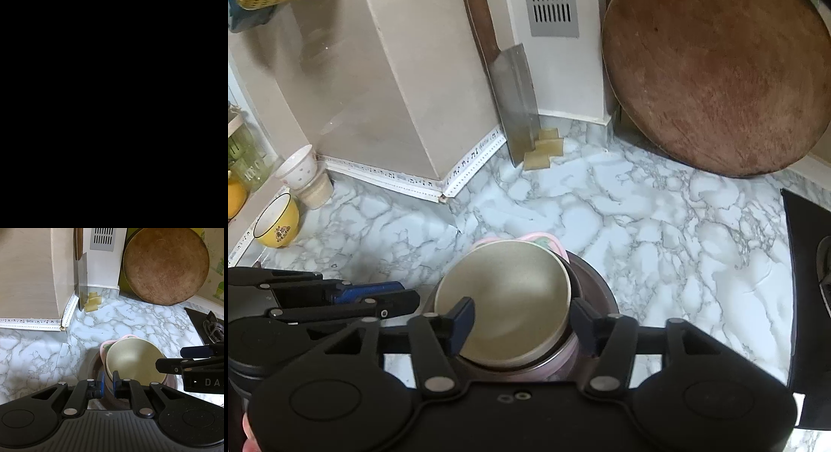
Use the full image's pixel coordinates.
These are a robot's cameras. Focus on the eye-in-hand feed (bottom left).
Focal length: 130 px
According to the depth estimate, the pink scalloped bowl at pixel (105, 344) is 10.5 inches from the camera.
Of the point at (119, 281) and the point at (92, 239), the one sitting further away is the point at (119, 281).
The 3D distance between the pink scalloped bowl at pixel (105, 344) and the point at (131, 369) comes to 2.9 inches.
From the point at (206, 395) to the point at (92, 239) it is 24.0 inches.
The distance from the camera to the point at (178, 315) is 20.9 inches.
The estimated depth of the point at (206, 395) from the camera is 11.0 inches.
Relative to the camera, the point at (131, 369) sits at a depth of 10.3 inches.
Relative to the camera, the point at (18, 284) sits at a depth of 8.2 inches.
